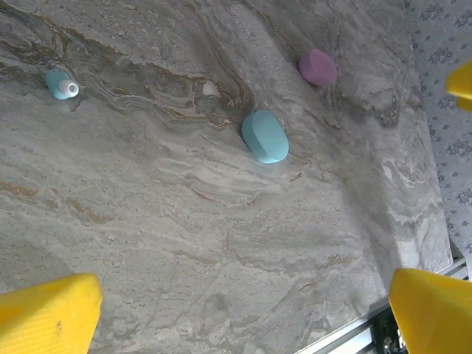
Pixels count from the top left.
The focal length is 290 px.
### A gripper starting at the camera moves straight at a fixed speed. Which of the light blue earbud at (60, 83) or the tiny pale earbud at (211, 89) takes less time to reach?
the light blue earbud

### Suppose a cable pulls the light blue earbud at (60, 83) and the tiny pale earbud at (211, 89) toward the lens at the same speed. Does the tiny pale earbud at (211, 89) arrive first?
no

### From the camera's view, to catch the tiny pale earbud at (211, 89) before it topples sideways into the light blue earbud at (60, 83), put the support on its left or right side?
left

### If I stand where the camera is, which way do I move my hand to go from the light blue earbud at (60, 83) to the tiny pale earbud at (211, 89), left or right?
right

### Which side should I shove the closed pink oval case at (318, 67) from, right or left, so it slides out of the frame across the closer side edge?
left

### Would a gripper nudging the closed pink oval case at (318, 67) straight to the image's closest side edge push it right or left?
right

